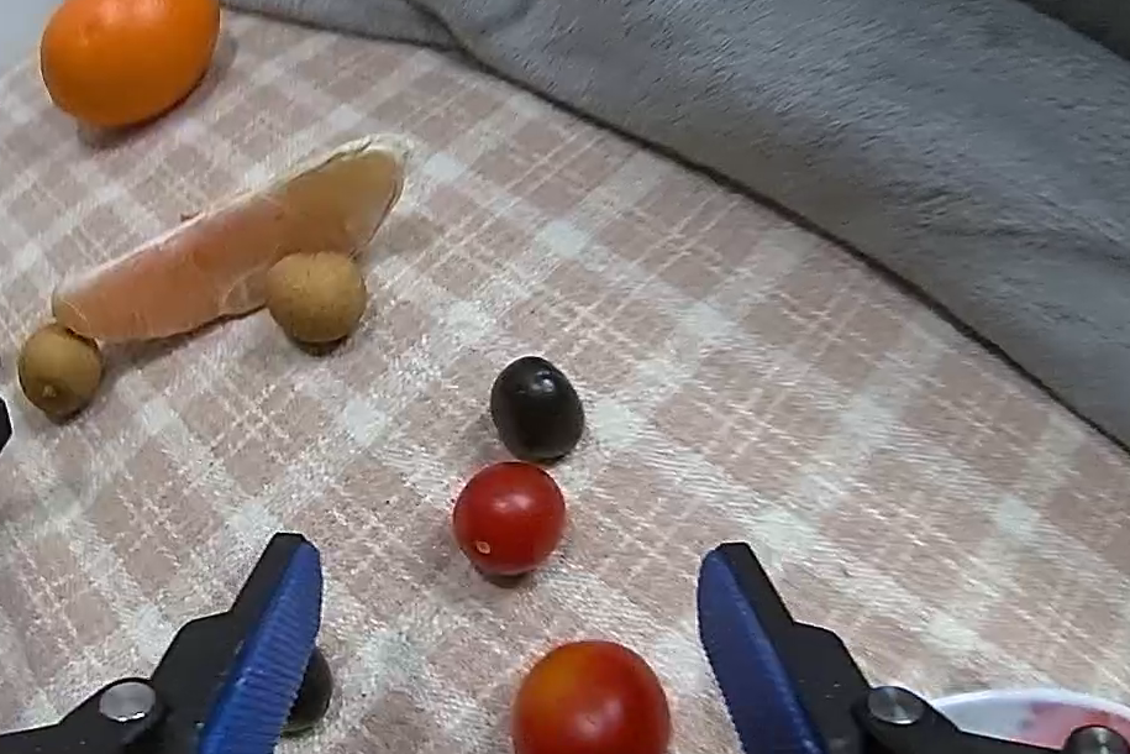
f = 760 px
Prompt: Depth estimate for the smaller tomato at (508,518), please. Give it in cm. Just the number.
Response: 15.2

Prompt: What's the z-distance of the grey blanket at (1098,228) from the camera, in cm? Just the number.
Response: 14.7

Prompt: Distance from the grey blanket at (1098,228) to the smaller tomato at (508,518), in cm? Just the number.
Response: 16.3

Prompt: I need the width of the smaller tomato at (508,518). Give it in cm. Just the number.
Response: 2.3

